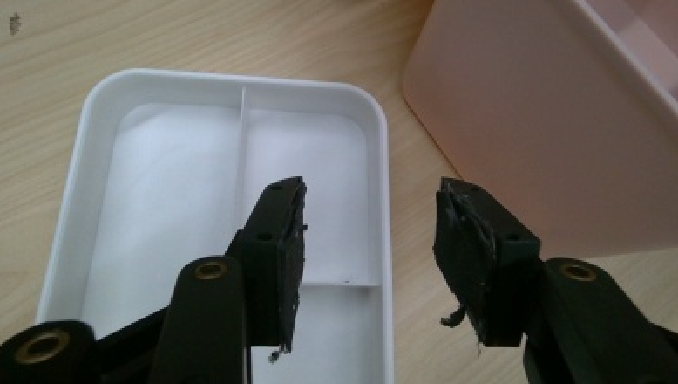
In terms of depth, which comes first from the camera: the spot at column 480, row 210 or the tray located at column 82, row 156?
The spot at column 480, row 210
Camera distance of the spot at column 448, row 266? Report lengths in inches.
3.8 inches
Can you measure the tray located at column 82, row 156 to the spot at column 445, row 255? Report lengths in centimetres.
18.4 centimetres
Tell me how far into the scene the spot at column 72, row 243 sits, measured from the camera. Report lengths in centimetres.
18.3 centimetres
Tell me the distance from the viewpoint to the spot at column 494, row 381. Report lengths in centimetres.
20.4 centimetres
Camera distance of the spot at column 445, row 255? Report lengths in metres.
0.102 metres
